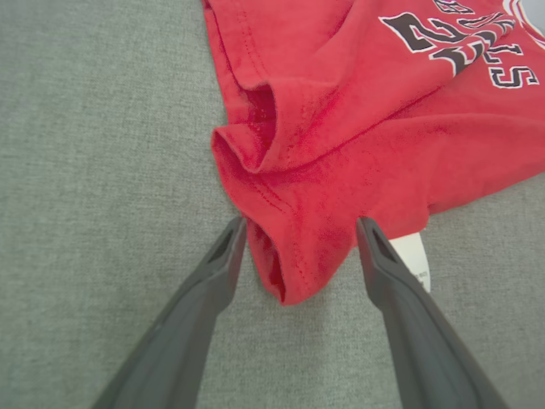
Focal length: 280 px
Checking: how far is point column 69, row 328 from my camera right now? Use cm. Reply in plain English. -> In camera coordinates, point column 69, row 328 has a depth of 9.4 cm.
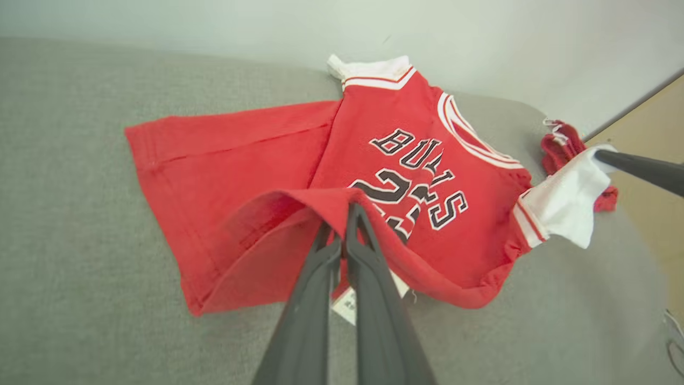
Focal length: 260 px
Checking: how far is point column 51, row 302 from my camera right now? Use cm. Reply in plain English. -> In camera coordinates, point column 51, row 302 has a depth of 13.2 cm.
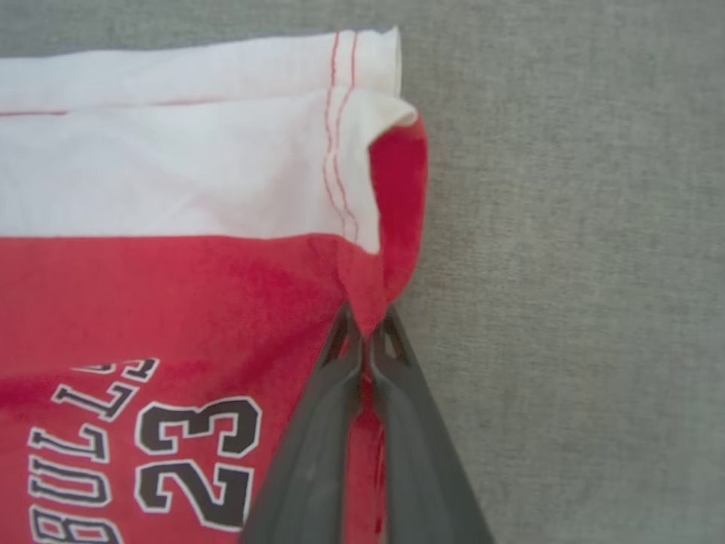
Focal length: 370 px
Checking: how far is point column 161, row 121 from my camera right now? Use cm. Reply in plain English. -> In camera coordinates, point column 161, row 121 has a depth of 9.8 cm.
